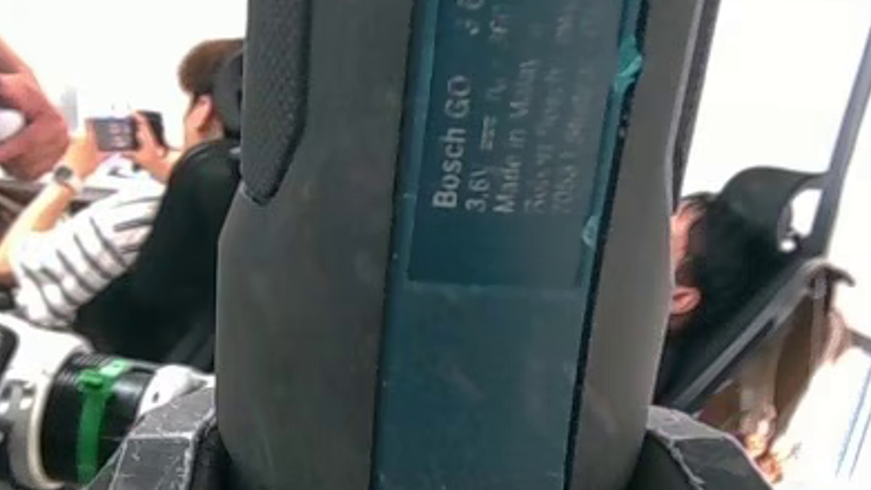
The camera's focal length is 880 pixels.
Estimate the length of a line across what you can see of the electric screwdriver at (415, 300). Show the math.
Actual span ≈ 3.6 cm
Endpoints: (219, 295), (664, 307)
Apparent span = √((664 - 219)² + (307 - 295)²) = 445 px
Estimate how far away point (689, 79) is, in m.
0.063
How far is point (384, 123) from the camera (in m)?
0.060
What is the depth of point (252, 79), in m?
0.066
